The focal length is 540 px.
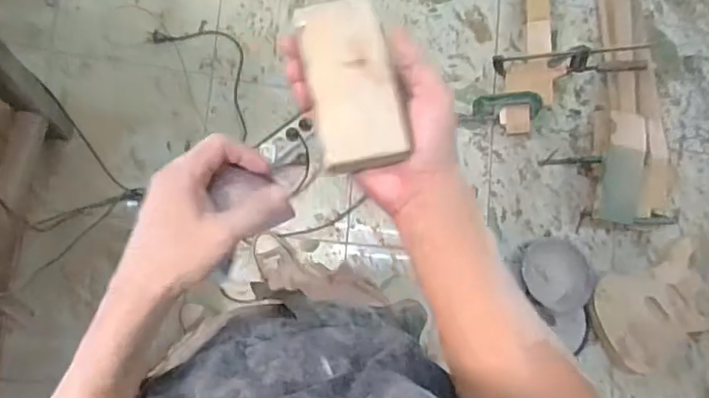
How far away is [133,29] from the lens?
1342 millimetres

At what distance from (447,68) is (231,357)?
1288 millimetres

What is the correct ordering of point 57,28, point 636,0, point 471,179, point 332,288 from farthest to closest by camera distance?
point 636,0 → point 471,179 → point 57,28 → point 332,288

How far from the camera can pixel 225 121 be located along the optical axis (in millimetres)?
1380

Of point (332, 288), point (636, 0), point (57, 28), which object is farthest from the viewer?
point (636, 0)

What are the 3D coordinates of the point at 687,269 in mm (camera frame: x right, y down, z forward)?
(942, 205, 1616)

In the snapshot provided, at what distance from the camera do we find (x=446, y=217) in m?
0.398

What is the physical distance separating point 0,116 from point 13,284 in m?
0.388

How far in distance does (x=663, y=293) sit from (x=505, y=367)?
1.403 meters

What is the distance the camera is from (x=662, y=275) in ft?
5.155

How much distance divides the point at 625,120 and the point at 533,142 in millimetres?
237

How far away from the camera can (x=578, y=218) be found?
1585 mm

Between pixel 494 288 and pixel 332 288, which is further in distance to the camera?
pixel 332 288

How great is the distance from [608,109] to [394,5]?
2.153 feet

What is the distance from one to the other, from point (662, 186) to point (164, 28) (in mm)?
1436

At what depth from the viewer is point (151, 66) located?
4.422 feet

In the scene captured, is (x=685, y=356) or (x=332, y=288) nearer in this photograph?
(x=332, y=288)

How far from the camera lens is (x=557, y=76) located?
144.9 centimetres

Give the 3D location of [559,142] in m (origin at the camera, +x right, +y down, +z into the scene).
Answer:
(0.587, -0.161, 1.618)

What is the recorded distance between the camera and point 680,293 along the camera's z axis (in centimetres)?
157.3

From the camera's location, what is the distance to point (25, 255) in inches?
44.51

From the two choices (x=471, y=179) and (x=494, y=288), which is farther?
(x=471, y=179)

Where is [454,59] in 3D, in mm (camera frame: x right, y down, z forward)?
(274, -388, 1547)
